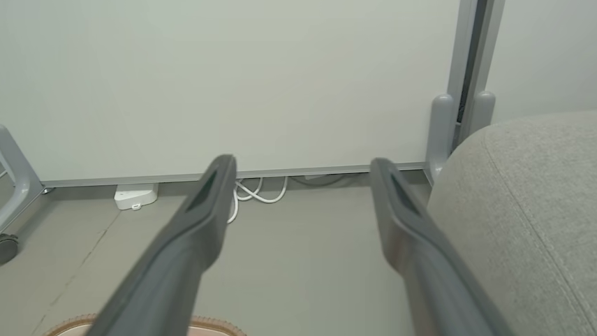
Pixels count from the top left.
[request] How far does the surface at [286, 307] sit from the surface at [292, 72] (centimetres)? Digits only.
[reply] 41.9
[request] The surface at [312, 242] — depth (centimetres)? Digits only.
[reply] 70.6
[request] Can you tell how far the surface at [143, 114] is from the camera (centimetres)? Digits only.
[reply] 70.7
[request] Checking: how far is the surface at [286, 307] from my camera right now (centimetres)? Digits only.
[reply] 59.9
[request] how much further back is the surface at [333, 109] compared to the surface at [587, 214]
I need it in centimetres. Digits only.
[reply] 43.2
